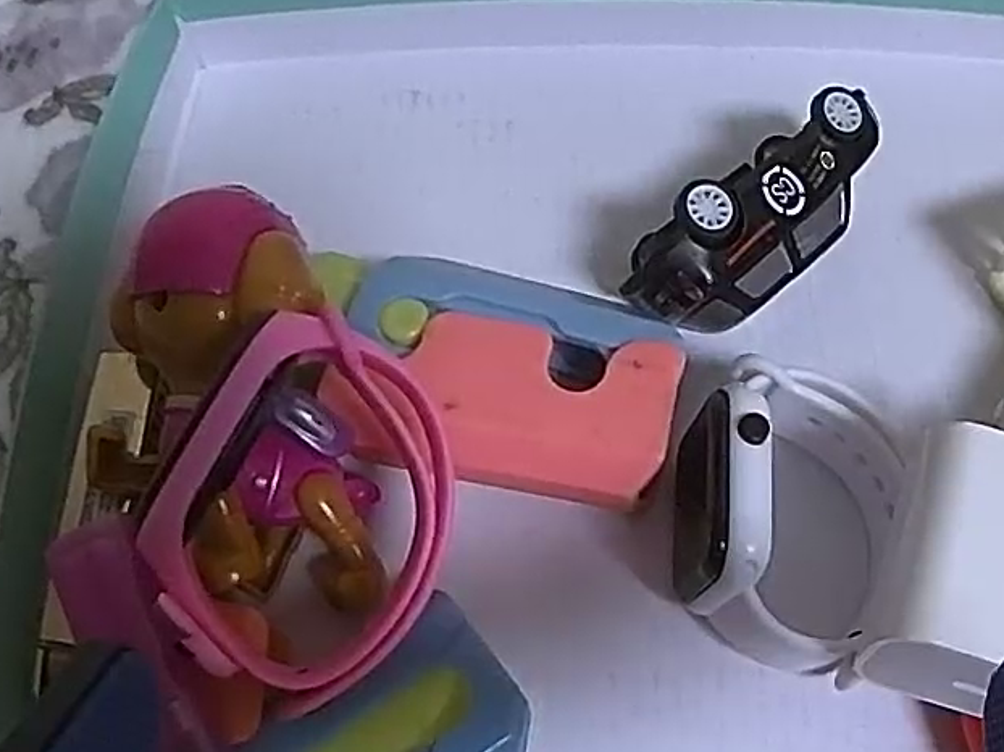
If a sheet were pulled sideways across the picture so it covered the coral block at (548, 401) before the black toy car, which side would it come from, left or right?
left

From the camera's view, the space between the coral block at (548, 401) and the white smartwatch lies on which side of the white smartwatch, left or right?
left

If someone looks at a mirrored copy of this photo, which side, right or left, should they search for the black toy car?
left

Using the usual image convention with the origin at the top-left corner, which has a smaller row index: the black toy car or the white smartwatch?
the black toy car

